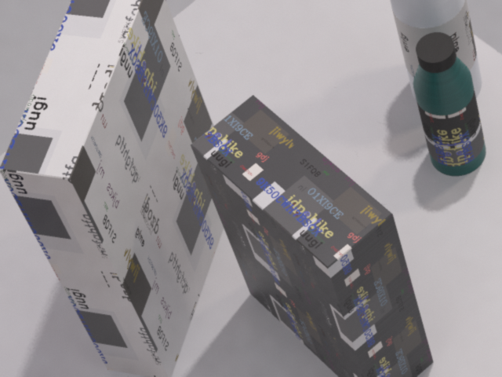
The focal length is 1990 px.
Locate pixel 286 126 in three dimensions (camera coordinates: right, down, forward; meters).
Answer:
(0.026, -0.045, 1.441)

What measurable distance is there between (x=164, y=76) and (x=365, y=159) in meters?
0.244

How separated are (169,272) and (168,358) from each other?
0.238 feet

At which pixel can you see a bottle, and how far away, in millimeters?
[448,107], 1565 millimeters

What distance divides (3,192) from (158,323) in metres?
0.253

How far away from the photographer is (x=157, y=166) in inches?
59.29

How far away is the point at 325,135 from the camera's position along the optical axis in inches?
66.67

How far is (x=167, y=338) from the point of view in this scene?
1571 millimetres

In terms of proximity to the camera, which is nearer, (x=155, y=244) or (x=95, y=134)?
(x=95, y=134)

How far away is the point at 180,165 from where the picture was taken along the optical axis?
1551mm

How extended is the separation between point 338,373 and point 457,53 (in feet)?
0.924

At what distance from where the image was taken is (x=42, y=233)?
144.0 centimetres

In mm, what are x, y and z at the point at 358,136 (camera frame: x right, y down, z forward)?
(91, -44, 1686)

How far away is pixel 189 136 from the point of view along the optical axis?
156.1 cm

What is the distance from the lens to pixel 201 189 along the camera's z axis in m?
1.602

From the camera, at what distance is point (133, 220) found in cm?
147.6

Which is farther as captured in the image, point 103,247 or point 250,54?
point 250,54

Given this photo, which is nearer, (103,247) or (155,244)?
(103,247)
